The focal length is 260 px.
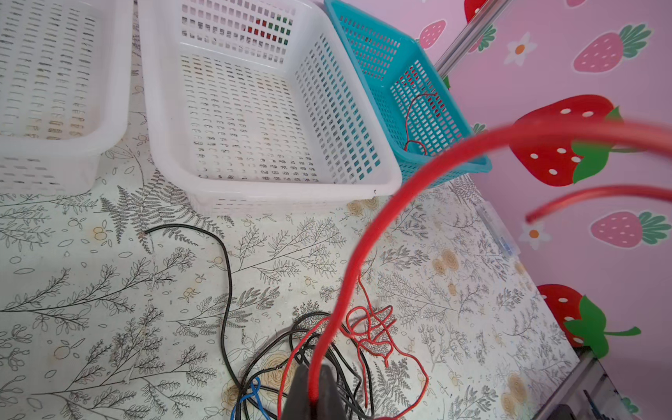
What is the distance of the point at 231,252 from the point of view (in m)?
0.282

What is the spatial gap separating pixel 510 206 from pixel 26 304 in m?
0.846

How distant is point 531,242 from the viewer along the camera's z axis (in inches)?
25.85

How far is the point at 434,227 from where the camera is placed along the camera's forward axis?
0.509m

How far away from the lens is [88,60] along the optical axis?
298 mm

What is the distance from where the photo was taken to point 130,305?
0.211 metres

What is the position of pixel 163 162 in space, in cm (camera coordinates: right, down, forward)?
(-12.5, -3.2, 18.0)

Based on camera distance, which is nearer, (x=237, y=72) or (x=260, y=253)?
(x=260, y=253)

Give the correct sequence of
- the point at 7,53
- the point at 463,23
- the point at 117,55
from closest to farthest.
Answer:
the point at 117,55
the point at 7,53
the point at 463,23

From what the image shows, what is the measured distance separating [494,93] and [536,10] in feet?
0.518

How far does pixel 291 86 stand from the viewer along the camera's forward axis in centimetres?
48.3

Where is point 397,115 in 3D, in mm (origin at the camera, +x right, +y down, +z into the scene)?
(140, -203, 641)

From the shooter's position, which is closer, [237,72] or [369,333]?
[369,333]

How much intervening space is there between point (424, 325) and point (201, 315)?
299 millimetres

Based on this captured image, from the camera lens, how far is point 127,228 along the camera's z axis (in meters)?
0.240

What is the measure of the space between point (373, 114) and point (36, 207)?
371mm

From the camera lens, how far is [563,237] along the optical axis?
0.612m
